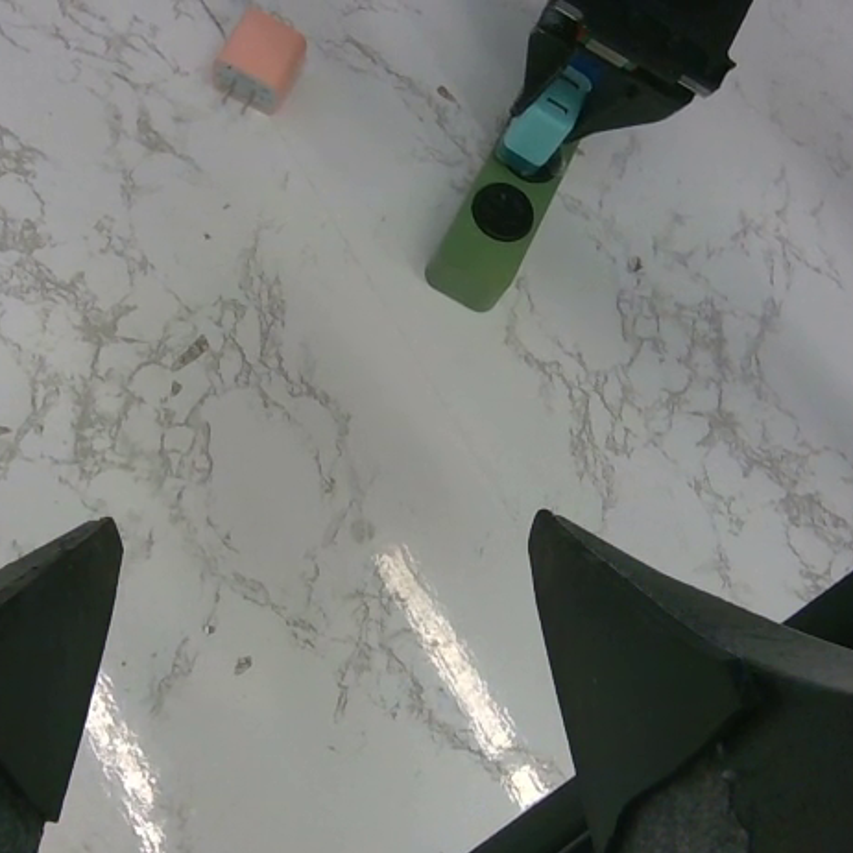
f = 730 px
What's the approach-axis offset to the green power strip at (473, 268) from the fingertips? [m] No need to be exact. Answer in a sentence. The forward distance from the fingertips along the gripper's axis to the green power strip at (473, 268) is 0.25 m.
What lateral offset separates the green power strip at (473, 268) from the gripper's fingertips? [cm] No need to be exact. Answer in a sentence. Measured sideways from the fingers, the position of the green power strip at (473, 268) is 8 cm right.
